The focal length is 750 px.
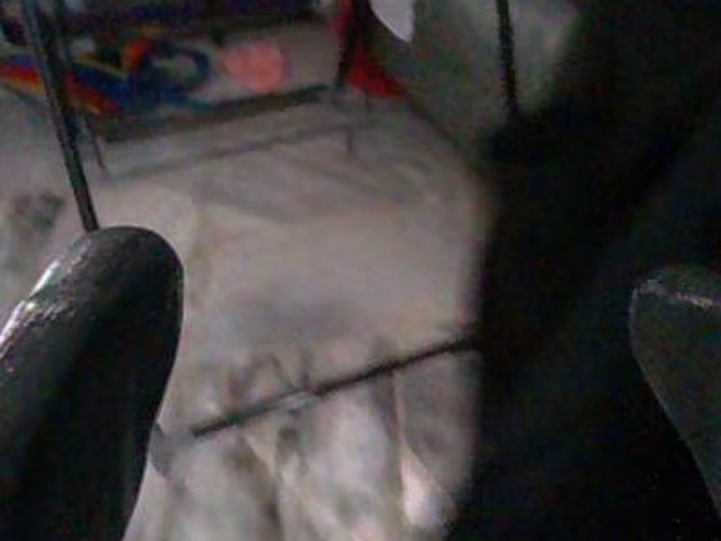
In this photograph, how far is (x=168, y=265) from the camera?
9.7cm

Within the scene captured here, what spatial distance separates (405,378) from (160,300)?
881 millimetres

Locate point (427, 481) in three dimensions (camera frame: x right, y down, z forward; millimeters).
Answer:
(76, 238, 859)

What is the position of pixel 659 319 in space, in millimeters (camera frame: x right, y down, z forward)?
(38, 6, 96)

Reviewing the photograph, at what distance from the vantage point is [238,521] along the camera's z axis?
32.60 inches

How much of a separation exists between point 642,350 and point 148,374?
0.211ft

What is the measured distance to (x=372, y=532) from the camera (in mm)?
818

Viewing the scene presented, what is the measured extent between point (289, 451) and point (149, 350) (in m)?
0.82

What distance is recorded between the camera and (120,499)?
8.1 centimetres

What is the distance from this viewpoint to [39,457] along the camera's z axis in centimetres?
6.3

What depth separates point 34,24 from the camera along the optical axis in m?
0.69

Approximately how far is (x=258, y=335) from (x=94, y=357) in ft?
3.13

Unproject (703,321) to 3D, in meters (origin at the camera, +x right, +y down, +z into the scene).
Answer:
(0.040, 0.006, 0.086)

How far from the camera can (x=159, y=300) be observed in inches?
3.66

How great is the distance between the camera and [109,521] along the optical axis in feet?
0.26

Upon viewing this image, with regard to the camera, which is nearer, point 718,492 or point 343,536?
point 718,492

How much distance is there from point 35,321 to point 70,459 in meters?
0.01

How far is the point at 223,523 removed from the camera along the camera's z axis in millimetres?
826

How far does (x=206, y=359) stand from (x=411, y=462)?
302mm
